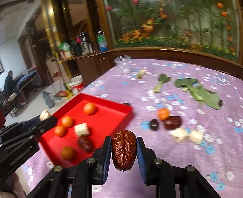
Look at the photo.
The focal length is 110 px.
Camera-to-red date at column 85, row 144 range? (in m)
Answer:
0.22 m
Camera-to-spot at pixel column 74, row 77 range? (in m)
Answer:
2.03 m
Camera-to-spot at pixel column 150, row 104 range? (in m)
Answer:
0.34 m
Camera-to-spot at pixel column 60, row 71 range? (in m)
Answer:
2.04 m
Camera-to-spot at pixel column 102, row 55 range? (in m)
Answer:
1.49 m
Camera-to-spot at pixel column 48, row 51 range? (in m)
Answer:
3.68 m
Estimate depth: the spot at pixel column 62, row 50. (in m)
Answer:
1.70 m
Compute the depth of the spot at pixel column 129, row 192 in camera coordinates. (in m)
Answer:
0.14 m
